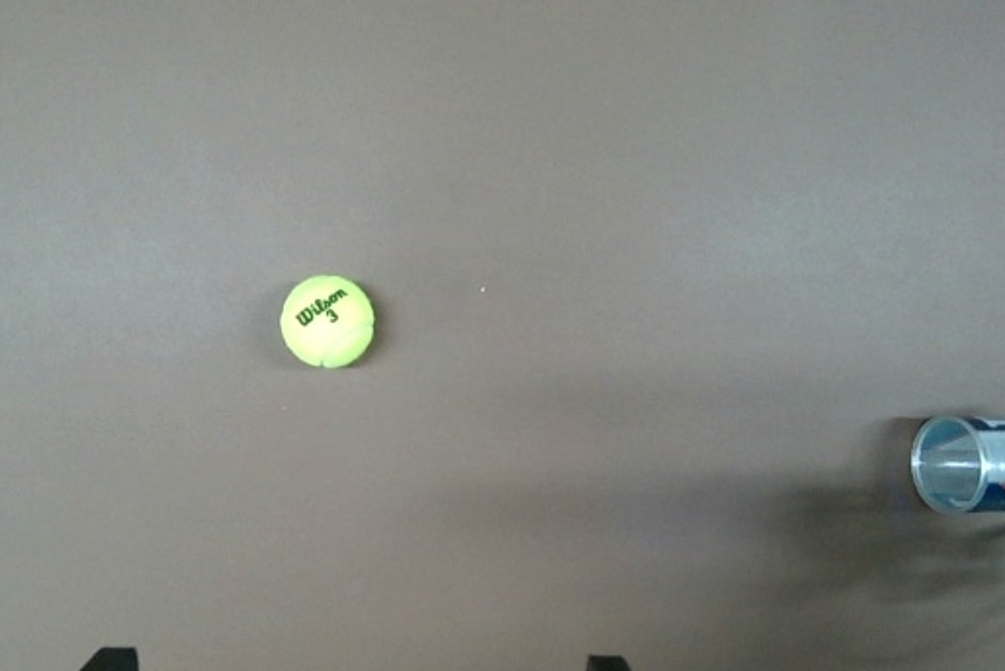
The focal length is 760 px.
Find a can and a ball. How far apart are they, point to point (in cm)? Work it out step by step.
Can: pixel (972, 460), depth ≈ 56.5 cm
Ball: pixel (329, 313), depth ≈ 54.2 cm
Offset across the image ≈ 49.2 cm
Depth offset = 56.5 - 54.2 = 2.3 cm
Total distance = sqrt(offset across the image^2 + depth offset^2) = sqrt(49.2^2 + 2.3^2) = 49.3 cm
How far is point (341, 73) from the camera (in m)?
0.579
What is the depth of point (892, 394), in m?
0.615
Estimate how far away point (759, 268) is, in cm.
60.1
